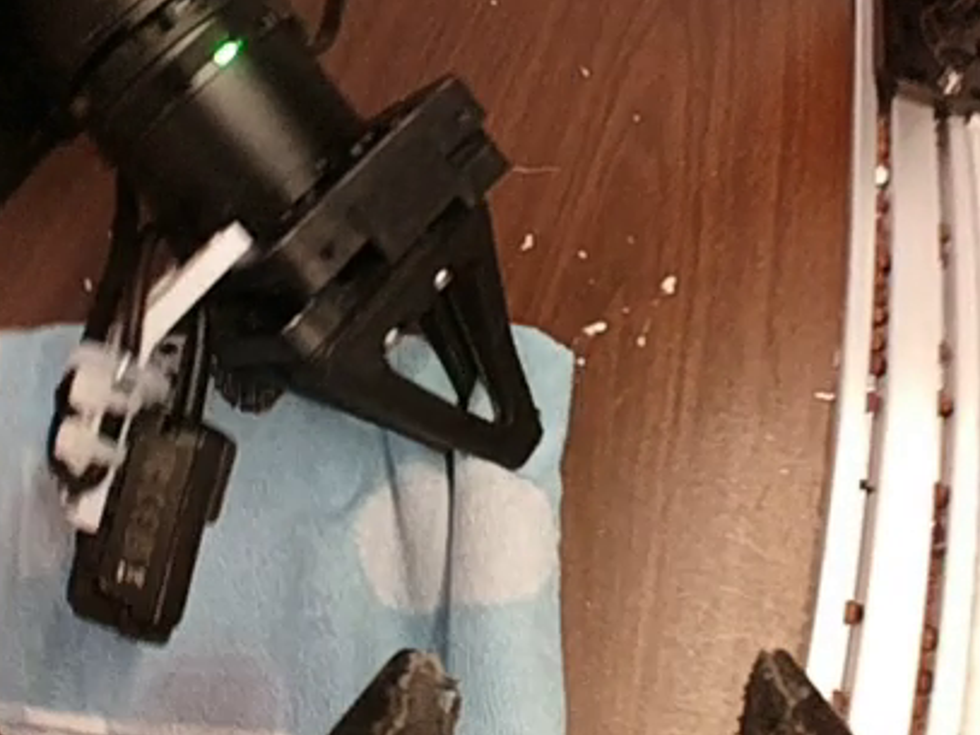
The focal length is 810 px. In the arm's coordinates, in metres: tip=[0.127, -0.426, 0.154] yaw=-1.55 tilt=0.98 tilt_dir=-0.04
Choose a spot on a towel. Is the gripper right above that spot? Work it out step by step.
Towel: at (350, 550)
Where the gripper would land: (545, 707)
Gap right in the image: about -0.057 m
Gap up in the image: about 0.042 m
Image right, in the arm's axes = (cos(yaw), sin(yaw)) = (cos(-1.55), sin(-1.55)) = (0.021, -1.000)
Image up, in the arm's axes = (-sin(yaw), cos(yaw)) = (1.000, 0.021)
Move = gap right * image right + gap up * image up = -0.057 * (0.021, -1.000) + 0.042 * (1.000, 0.021) = (0.041, 0.058) m
New position = tip + move = (0.127, -0.426) + (0.041, 0.058) = (0.168, -0.368) m
Distance to move = sqrt(0.041^2 + 0.058^2) = 0.071 m
Lined up (within 0.02 m)? 0.071 >= 0.02, so no
